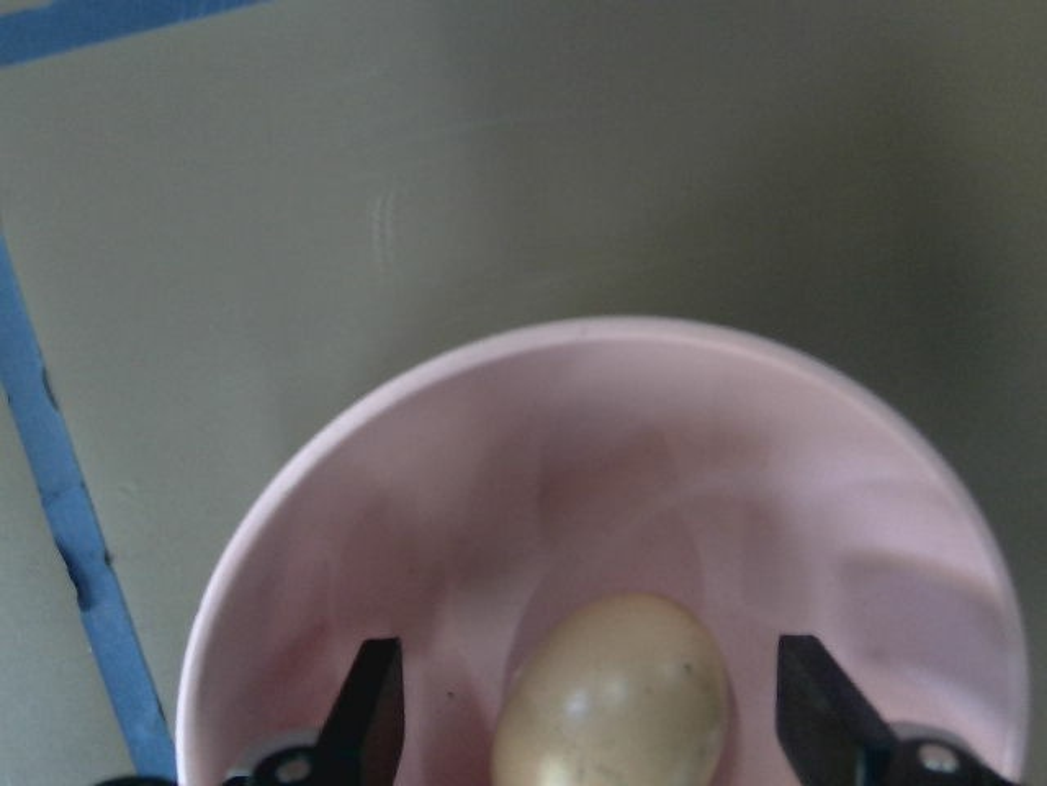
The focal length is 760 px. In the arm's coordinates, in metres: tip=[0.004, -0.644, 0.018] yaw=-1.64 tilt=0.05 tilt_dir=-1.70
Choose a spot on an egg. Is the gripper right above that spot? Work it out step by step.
Egg: at (615, 704)
Where the gripper would land: (586, 667)
Error right in the image ~ 0.003 m
Error up in the image ~ 0.001 m
Image right, in the arm's axes = (cos(yaw), sin(yaw)) = (cos(-1.64), sin(-1.64)) = (-0.069, -0.998)
Image up, in the arm's axes = (-sin(yaw), cos(yaw)) = (0.998, -0.069)
Move = error right * image right + error up * image up = 0.003 * (-0.069, -0.998) + 0.001 * (0.998, -0.069) = (0.001, -0.003) m
Target = tip + move = (0.004, -0.644) + (0.001, -0.003) = (0.005, -0.647) m
Distance to move = sqrt(0.001**2 + (-0.003)**2) = 0.003 m
Lined up (within 0.02 m)? 0.003 < 0.02, so yes
